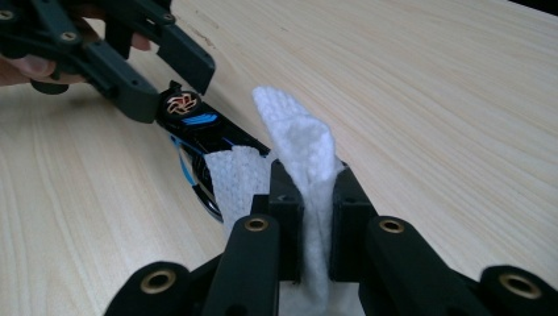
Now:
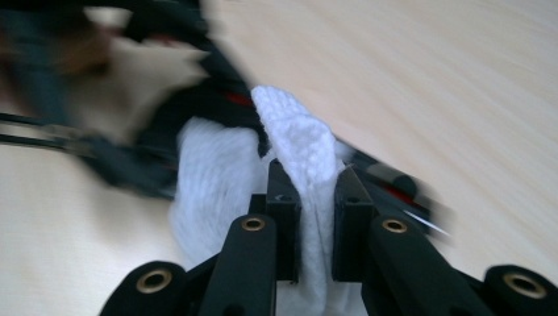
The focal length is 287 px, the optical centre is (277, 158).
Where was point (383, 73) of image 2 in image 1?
[342, 92]
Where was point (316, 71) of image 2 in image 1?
hidden
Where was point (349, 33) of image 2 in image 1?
[313, 60]
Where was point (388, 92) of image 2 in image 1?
[346, 109]
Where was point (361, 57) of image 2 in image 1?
[323, 80]
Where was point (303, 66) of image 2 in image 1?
hidden
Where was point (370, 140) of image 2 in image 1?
hidden
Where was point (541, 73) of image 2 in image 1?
[485, 76]
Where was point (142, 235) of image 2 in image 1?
[143, 245]
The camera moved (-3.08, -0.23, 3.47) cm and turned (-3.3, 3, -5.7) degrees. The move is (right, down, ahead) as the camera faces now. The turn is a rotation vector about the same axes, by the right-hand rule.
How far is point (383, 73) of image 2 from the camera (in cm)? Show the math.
In image 1: (342, 92)
Lens distortion: small
Without the rotation = (342, 92) rotated by (3.3, -3, 5.7) degrees = (334, 81)
Shift in x = 334 - 383 = -49 px
Pixels from centre = 334 - 277 = 57 px
Depth = (focal length × move right - pixels from centre × move ahead) / shift = (287 × (-3.08) - 57 × 3.47) / (-49) = (-883.96 - 197.79) / (-49) = -1081.75 / (-49) = 22.1 cm
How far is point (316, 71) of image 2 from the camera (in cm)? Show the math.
In image 1: hidden, so can't triangulate
Depth by eye ≈ 21.4 cm
